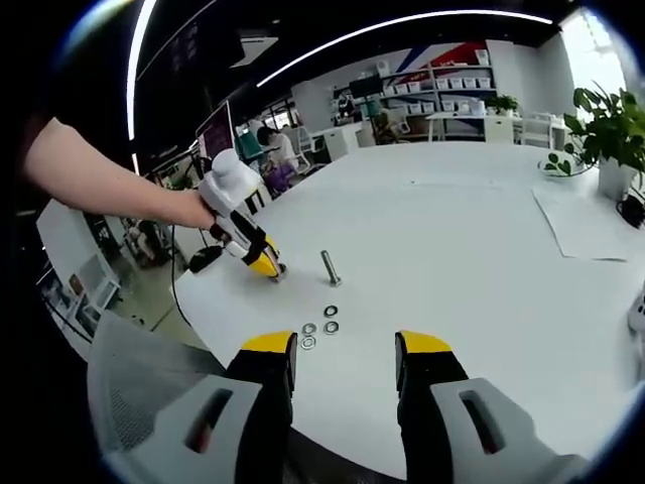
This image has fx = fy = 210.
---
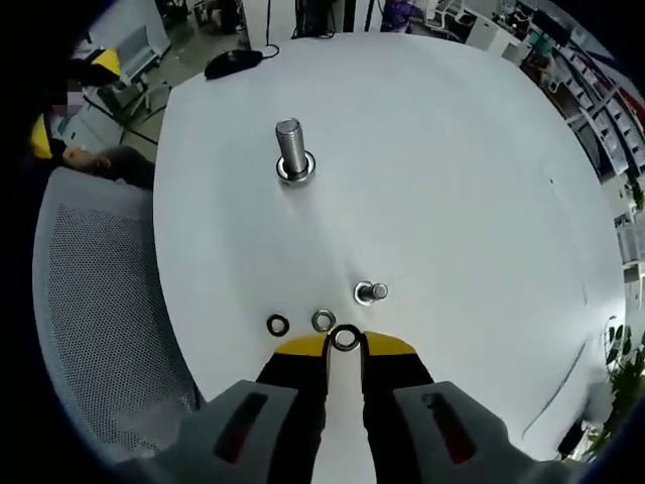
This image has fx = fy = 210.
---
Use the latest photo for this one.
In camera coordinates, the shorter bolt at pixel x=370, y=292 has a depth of 16.3 centimeters.
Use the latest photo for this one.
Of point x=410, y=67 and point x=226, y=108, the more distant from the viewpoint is point x=410, y=67.
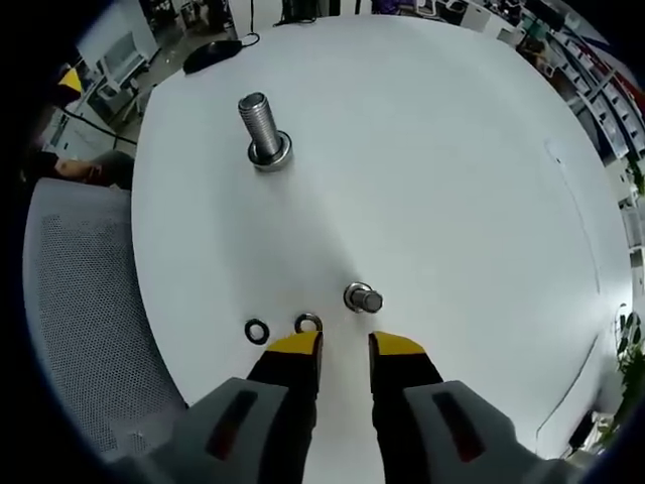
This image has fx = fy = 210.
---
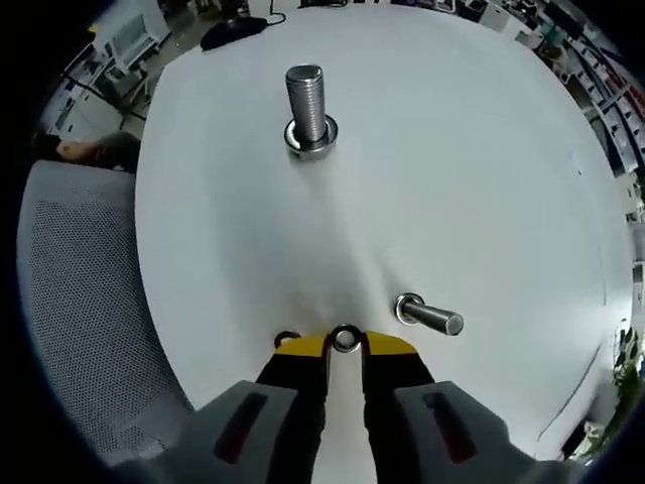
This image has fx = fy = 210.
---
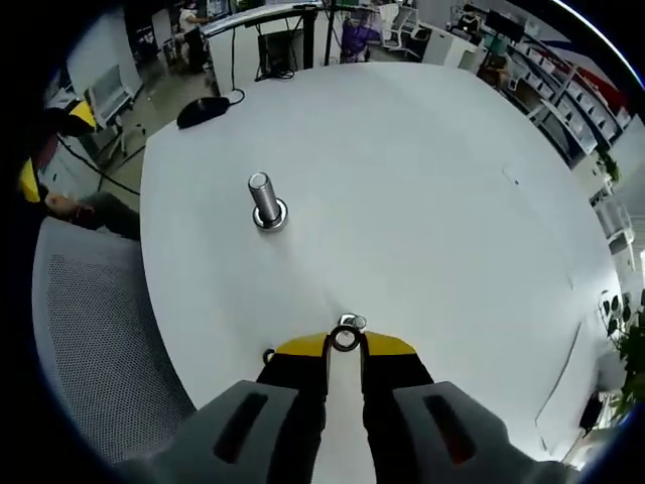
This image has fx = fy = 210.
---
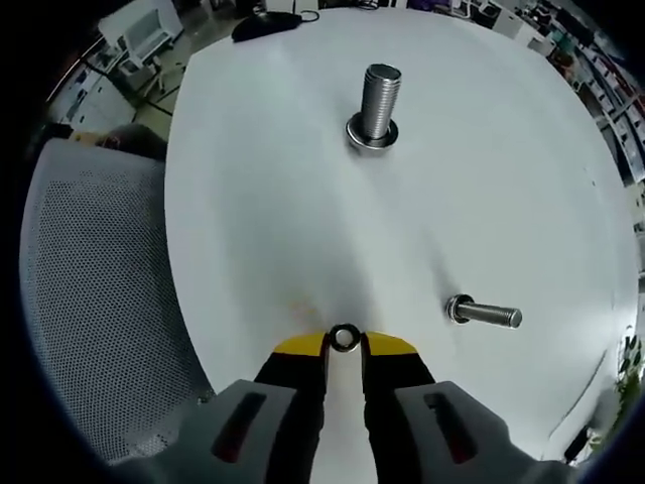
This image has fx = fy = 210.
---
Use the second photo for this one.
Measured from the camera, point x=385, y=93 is 23.9 centimeters away.
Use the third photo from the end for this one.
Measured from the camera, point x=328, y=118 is 13.0 centimeters away.
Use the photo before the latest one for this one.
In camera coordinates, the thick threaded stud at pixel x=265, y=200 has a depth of 17.1 centimeters.
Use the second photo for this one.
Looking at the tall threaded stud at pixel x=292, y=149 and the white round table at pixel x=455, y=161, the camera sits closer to the tall threaded stud.
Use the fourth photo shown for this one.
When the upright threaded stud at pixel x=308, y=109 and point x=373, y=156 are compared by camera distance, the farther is point x=373, y=156.
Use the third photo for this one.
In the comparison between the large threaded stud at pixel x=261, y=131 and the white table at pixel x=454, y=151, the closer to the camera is the large threaded stud.
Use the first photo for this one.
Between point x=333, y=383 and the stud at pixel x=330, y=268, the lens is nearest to point x=333, y=383.
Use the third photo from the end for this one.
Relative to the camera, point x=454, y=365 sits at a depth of 11.9 centimeters.
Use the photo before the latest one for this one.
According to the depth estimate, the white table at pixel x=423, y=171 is 26.6 centimeters from the camera.
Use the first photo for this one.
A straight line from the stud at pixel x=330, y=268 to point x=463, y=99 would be 523.8 centimeters long.
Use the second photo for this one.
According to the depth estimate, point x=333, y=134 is 21.3 centimeters from the camera.
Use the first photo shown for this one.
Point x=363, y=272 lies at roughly 32.2 centimeters from the camera.
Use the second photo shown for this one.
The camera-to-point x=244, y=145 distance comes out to 20.7 centimeters.
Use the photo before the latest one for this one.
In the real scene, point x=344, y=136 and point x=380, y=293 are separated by 22.0 centimeters, point to point.
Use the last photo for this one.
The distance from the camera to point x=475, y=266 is 13.0 centimeters.
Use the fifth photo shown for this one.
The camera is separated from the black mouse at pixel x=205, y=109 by 27.6 centimeters.
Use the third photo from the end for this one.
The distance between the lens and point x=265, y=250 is 13.1 centimeters.
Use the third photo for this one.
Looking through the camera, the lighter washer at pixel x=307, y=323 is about 13.8 centimeters away.
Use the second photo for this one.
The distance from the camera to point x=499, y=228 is 19.5 centimeters.
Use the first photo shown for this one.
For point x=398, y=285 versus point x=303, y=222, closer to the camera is point x=398, y=285.
